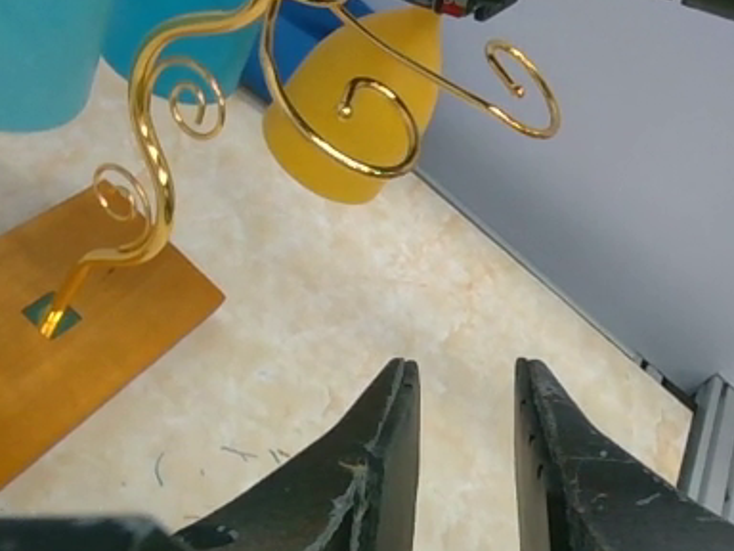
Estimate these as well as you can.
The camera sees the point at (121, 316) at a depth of 56 centimeters.
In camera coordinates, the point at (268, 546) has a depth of 7 centimeters.
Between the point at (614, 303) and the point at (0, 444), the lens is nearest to the point at (0, 444).
